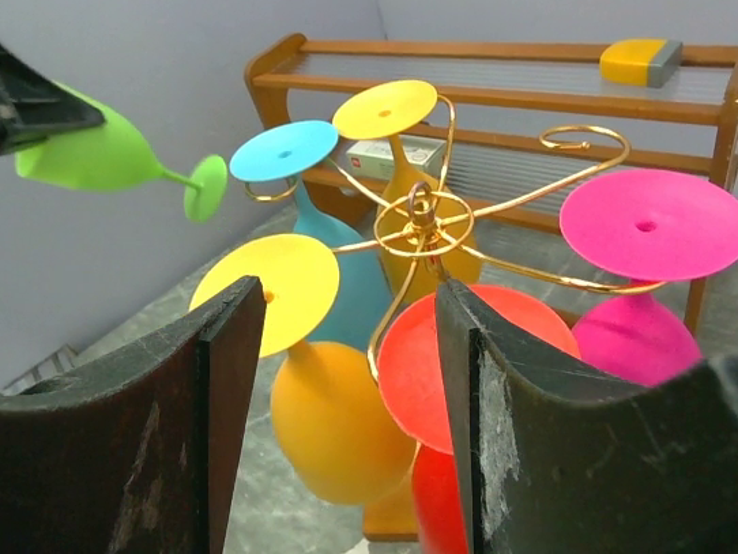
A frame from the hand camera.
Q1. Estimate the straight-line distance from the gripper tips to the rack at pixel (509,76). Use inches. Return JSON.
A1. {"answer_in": 15.6}

